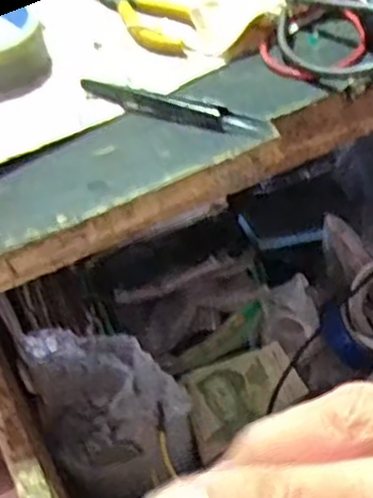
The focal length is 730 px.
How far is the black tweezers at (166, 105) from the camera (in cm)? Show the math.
Edge pixels: (84, 90), (276, 130)
Actual size parallel to the image plane: about 9.7 cm
Apparent size = sqrt((276 - 84)^2 + (130 - 90)^2) = 196 px
Depth = focal length * actual size / apparent size = 730 * 9.7 / 196 = 36.1 cm
